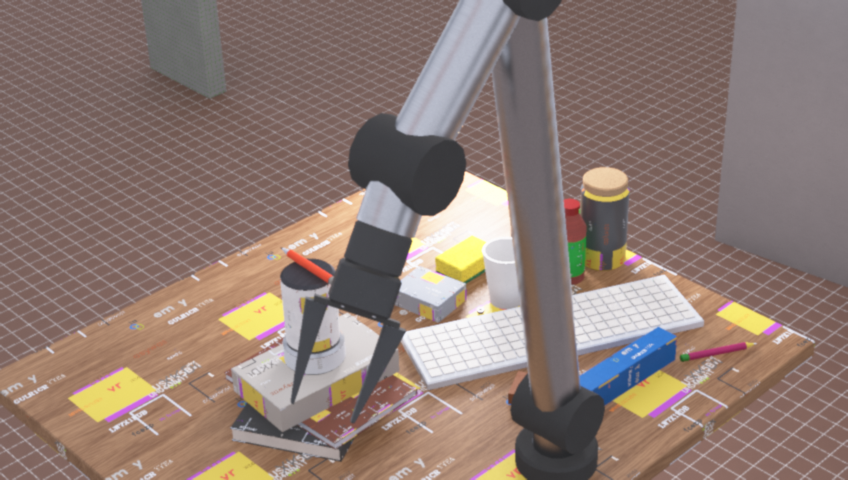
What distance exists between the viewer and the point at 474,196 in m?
2.538

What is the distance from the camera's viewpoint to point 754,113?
3.372m

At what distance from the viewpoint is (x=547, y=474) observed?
1896 millimetres

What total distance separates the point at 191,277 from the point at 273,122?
74.34 inches

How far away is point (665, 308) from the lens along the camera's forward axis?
221.4cm

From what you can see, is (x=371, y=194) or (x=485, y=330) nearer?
(x=371, y=194)

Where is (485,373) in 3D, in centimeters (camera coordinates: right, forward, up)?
(8.8, 210.7, -19.1)

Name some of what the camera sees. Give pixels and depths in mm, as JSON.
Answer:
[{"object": "jar", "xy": [605, 217], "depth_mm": 2273}, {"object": "sponge", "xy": [462, 260], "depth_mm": 2312}]

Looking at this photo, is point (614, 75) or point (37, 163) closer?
point (37, 163)

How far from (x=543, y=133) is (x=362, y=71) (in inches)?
114.25

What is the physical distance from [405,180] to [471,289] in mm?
845

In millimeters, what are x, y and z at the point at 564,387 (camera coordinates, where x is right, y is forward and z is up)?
(175, 1839, -184)

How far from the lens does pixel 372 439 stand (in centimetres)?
200.5

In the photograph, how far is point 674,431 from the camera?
6.566 feet

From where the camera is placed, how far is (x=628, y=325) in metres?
2.181

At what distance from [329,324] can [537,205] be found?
43.5 centimetres

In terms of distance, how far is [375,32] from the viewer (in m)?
4.693

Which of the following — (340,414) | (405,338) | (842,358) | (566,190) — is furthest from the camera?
(566,190)
